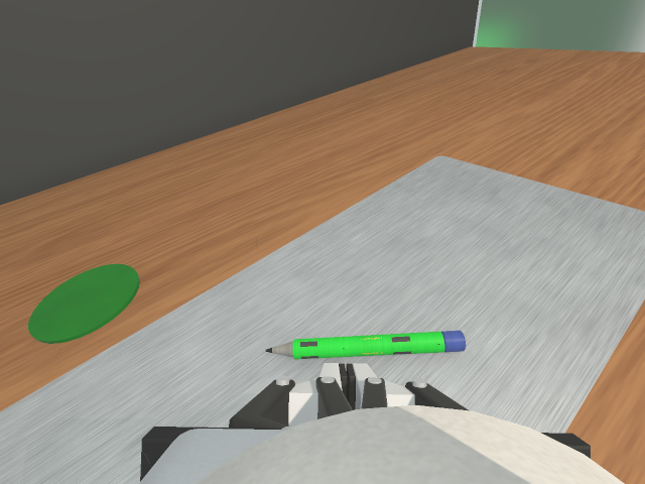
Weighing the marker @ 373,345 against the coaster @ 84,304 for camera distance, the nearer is the marker.
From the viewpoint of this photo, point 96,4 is 52.0 cm away.
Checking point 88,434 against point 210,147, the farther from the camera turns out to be point 210,147.
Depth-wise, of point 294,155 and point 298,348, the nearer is point 298,348.
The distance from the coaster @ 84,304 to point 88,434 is 14.7 cm.
